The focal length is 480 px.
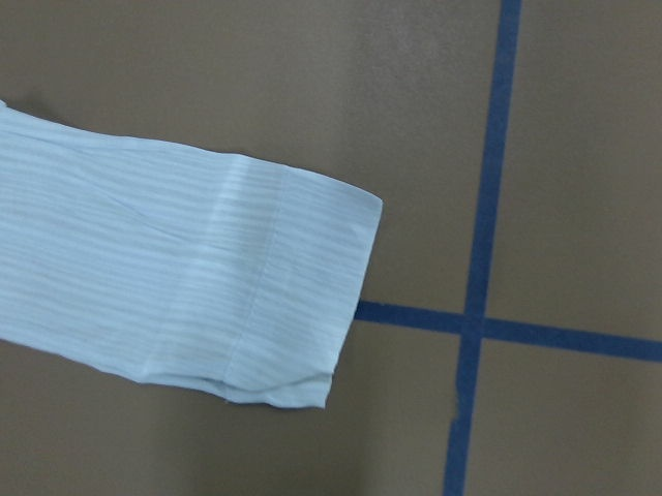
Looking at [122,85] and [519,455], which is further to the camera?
[122,85]

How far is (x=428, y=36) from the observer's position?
24.1 centimetres

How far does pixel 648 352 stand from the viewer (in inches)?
8.88

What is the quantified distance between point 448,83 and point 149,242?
171 millimetres

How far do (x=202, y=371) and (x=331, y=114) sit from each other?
14.3cm

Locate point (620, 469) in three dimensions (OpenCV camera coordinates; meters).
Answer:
(0.136, 0.106, 0.225)

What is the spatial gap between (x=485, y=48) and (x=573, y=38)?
0.043m

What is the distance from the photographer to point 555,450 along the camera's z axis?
8.96 inches

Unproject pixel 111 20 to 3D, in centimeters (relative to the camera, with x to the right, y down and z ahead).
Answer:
(-11.9, -12.2, 25.6)

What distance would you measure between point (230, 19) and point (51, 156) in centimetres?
11.8

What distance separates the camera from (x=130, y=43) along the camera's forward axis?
0.834 ft

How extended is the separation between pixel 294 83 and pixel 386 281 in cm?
11.2

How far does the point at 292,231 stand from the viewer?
0.779ft

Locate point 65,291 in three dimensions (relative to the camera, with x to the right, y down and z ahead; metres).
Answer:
(-0.136, 0.023, 0.243)

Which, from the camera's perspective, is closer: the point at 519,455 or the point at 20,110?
the point at 519,455

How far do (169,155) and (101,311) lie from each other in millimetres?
86

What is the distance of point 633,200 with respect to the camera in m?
0.229

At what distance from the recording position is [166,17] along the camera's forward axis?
0.253 m

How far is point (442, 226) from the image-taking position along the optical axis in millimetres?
236

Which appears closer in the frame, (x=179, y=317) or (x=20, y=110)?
(x=179, y=317)

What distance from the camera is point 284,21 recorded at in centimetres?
24.8
